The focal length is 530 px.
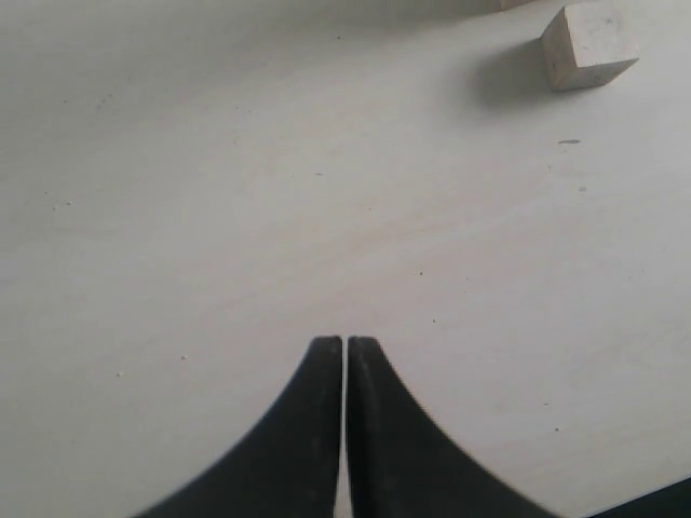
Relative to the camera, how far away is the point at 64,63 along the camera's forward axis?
35.7cm

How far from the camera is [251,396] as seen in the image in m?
0.327

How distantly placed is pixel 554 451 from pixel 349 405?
268mm

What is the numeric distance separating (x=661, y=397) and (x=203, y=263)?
0.293 metres

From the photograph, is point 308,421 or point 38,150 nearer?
point 308,421

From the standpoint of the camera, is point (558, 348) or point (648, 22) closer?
point (558, 348)

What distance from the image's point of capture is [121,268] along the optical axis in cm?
33.8

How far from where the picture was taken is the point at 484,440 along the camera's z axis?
12.71 inches

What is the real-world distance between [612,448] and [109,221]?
34.0 centimetres

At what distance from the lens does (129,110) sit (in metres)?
0.352

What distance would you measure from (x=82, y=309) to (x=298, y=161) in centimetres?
16.4

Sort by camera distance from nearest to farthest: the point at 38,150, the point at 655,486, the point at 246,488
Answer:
the point at 246,488, the point at 655,486, the point at 38,150

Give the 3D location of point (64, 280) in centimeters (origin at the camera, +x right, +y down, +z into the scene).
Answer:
(-17.5, 2.8, 33.7)

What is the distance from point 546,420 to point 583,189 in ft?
0.478

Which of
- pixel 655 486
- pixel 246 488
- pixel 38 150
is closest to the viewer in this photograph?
pixel 246 488

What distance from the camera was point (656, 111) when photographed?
350 mm

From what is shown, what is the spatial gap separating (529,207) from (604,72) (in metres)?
0.093

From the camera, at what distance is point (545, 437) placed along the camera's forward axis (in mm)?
323

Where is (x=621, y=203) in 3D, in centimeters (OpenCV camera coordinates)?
(17.7, -2.0, 34.2)

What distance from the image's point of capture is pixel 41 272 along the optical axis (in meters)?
0.338

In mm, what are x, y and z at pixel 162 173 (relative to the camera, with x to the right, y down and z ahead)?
(-117, -40, 346)

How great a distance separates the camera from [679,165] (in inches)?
13.58

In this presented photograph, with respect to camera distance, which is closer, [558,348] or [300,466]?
[300,466]
